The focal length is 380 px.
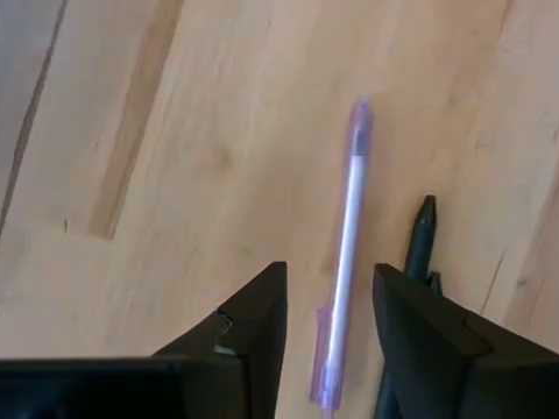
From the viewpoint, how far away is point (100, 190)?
0.552 ft

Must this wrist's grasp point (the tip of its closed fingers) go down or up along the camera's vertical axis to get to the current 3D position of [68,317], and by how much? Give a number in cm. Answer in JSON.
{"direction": "down", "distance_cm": 2.7}

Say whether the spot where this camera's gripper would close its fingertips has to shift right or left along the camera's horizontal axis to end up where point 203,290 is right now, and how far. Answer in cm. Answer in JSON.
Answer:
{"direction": "left", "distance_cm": 4.9}

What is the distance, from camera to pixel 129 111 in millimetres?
168

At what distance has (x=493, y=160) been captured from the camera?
6.79 inches

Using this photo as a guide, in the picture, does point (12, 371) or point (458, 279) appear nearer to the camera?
point (12, 371)

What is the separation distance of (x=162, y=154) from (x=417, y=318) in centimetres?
13.2

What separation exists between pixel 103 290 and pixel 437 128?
16.8cm

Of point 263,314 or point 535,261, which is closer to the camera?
point 263,314

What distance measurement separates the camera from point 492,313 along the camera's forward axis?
173 millimetres

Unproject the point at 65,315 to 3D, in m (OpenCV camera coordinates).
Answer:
(-0.094, 0.047, 0.169)

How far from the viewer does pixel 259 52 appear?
0.557 feet

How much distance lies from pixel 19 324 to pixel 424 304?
0.173 m

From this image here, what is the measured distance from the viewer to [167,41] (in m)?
0.168

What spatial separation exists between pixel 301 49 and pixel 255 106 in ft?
0.109

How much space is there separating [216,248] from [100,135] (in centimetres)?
7.0

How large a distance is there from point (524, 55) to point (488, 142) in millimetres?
45

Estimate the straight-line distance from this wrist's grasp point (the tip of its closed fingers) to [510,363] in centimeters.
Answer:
6.1

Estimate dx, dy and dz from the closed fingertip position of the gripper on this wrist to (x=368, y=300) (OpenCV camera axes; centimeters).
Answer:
(2.6, 2.2, 6.3)

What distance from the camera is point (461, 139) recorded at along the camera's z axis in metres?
0.172

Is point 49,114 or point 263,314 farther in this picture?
point 49,114

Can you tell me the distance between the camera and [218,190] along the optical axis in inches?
6.70

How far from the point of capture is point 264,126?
170 millimetres

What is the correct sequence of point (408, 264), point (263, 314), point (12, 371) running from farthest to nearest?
point (408, 264)
point (263, 314)
point (12, 371)

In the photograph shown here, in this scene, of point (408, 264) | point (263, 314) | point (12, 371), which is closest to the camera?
point (12, 371)

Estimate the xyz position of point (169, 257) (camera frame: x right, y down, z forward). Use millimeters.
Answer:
(-49, 22, 170)

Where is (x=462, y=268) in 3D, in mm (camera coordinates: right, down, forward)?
(86, 28, 172)
